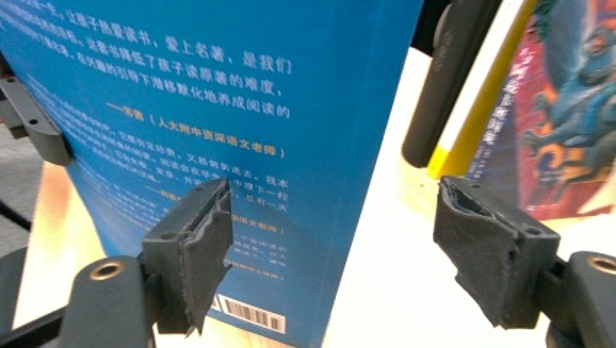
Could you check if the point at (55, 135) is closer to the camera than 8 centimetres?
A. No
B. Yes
A

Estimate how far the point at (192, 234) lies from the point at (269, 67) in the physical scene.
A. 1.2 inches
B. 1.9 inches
B

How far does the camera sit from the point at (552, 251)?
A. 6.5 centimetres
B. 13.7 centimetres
A

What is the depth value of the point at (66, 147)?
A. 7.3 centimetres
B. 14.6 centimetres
B

